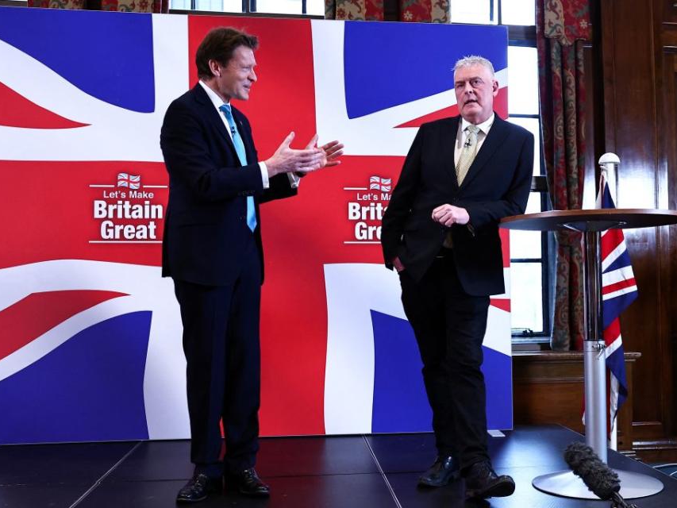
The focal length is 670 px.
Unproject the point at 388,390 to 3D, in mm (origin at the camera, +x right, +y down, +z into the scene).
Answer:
(247, 677, 3336)

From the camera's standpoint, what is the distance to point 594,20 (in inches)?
162

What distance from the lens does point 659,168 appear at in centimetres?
408

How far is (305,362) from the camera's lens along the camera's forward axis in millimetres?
3306

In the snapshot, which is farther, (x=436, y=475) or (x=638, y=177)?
(x=638, y=177)

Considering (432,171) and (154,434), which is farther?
(154,434)

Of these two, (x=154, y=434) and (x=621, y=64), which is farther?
(x=621, y=64)

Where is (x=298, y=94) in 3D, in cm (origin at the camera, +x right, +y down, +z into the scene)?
(-20, -81, 339)

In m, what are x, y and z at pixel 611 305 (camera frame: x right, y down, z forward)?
(1.23, 0.23, 3.07)

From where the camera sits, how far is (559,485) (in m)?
2.31

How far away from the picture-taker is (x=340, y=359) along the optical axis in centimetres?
332

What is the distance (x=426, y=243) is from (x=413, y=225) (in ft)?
0.40

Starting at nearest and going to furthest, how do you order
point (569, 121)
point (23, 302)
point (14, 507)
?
point (14, 507) < point (23, 302) < point (569, 121)

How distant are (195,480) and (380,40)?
233 cm

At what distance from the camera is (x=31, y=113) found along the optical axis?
3.21 metres

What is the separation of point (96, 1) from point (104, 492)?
8.94 ft

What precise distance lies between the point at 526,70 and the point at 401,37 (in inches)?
45.1

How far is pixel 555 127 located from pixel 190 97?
93.1 inches

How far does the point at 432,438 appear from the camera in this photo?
10.6ft

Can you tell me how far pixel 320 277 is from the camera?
3.33 m

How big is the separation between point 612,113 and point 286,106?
78.8 inches

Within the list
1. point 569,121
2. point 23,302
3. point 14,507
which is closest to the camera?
point 14,507

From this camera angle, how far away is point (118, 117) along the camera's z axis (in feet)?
10.7
